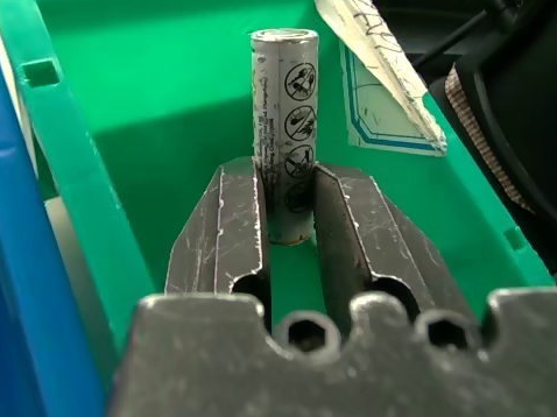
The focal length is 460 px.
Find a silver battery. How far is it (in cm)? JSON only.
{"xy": [284, 54], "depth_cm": 9.4}
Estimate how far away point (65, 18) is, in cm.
13.9
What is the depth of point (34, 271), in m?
0.110
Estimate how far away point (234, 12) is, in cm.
17.4
